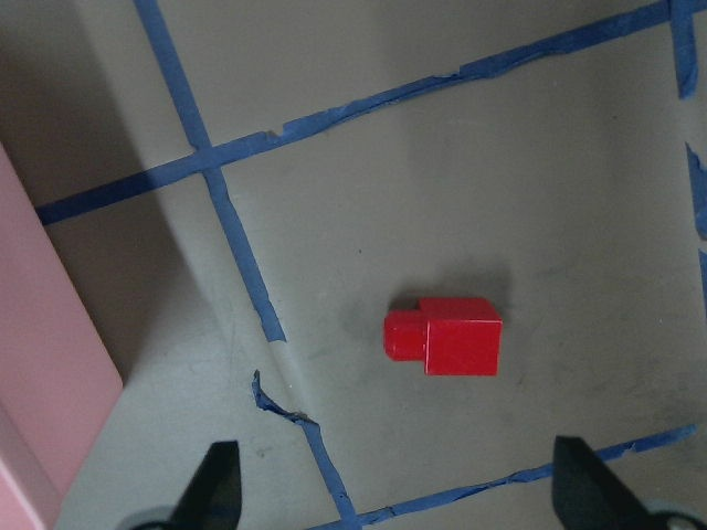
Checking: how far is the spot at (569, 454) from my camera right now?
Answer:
The camera is 5.3 in from the spot at (569, 454).
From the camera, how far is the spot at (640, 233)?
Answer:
10.7 in or so.
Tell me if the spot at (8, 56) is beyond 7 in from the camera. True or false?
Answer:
true
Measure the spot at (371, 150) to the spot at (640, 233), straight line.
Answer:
It comes to 5.9 in.
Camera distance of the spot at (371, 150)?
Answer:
The depth is 10.0 in.
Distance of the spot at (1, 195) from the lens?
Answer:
Its depth is about 9.2 in.
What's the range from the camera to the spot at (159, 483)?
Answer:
Its depth is about 12.4 in.
